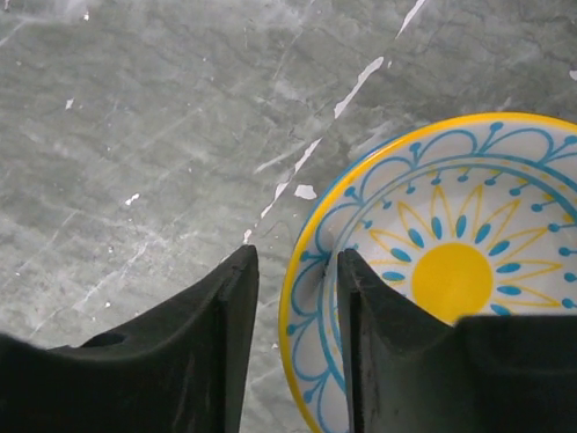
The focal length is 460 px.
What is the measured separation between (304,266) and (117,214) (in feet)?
0.34

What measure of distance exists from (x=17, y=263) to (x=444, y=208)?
0.18 m

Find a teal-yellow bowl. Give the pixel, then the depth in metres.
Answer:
(457, 273), 0.174 metres

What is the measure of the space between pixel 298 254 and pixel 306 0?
11.0 centimetres

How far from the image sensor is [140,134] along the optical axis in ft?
0.64

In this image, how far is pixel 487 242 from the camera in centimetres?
16.8

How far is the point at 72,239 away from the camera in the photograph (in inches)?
8.03

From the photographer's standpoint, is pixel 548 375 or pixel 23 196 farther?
pixel 23 196

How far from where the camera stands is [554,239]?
0.16 meters

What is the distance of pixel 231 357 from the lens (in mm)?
105

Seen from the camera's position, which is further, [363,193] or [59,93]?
[59,93]

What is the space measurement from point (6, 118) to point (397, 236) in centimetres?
16.9

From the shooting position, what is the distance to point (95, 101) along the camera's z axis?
192 mm

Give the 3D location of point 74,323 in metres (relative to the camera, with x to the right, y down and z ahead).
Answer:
(-0.096, 0.048, 0.211)

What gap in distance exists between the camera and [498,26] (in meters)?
0.18

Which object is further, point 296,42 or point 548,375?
point 296,42

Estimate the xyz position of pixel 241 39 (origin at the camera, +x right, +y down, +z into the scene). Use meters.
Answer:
(-0.019, -0.072, 0.184)

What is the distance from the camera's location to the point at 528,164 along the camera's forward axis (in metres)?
0.14
